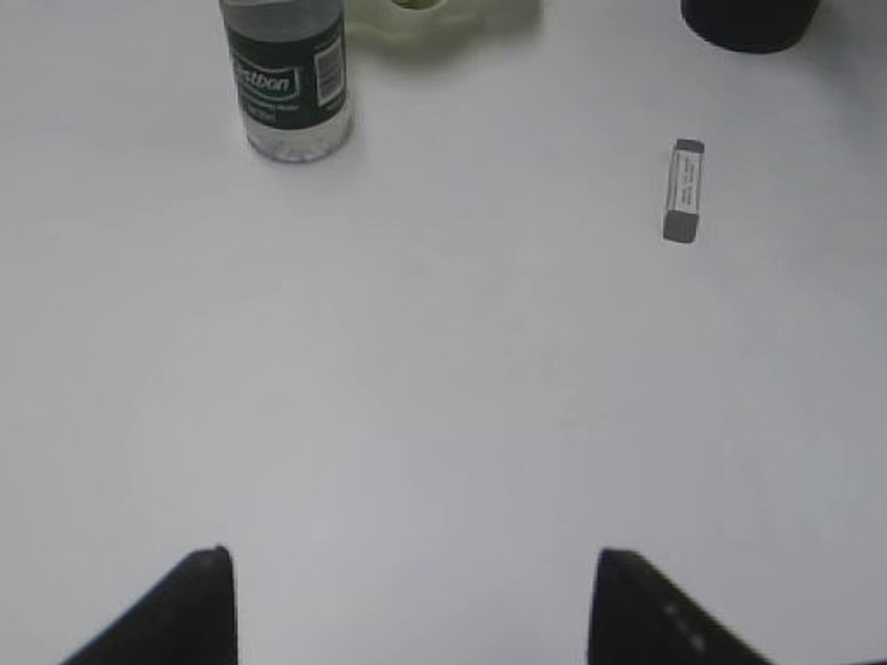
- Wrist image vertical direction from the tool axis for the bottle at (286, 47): Up.
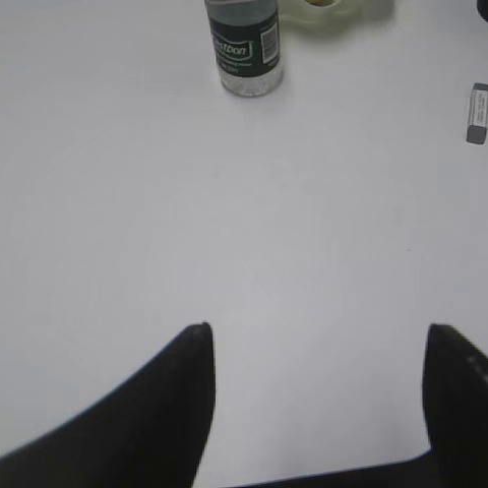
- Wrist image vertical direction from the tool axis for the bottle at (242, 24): Up.
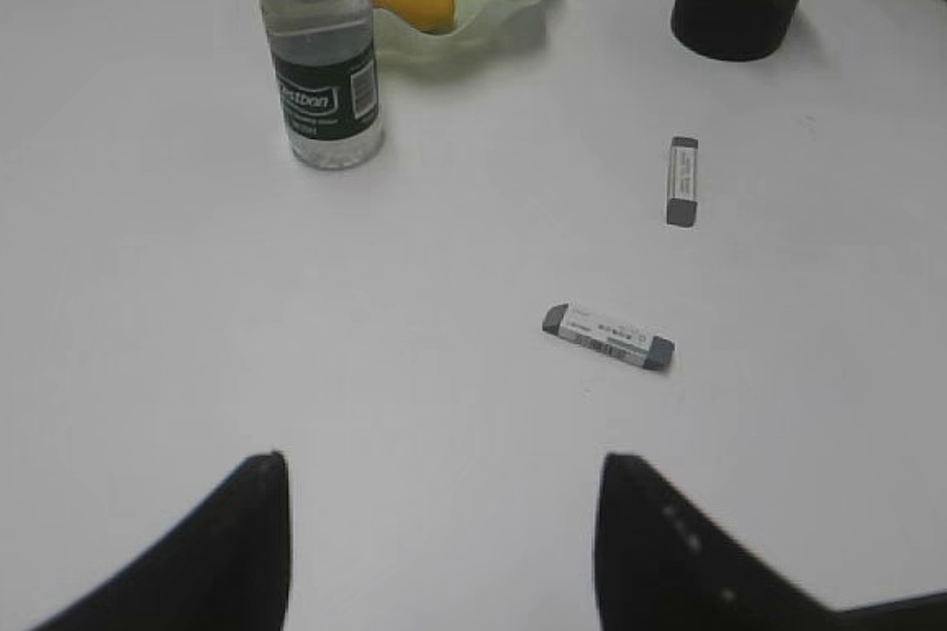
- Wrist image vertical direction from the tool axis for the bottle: Up.
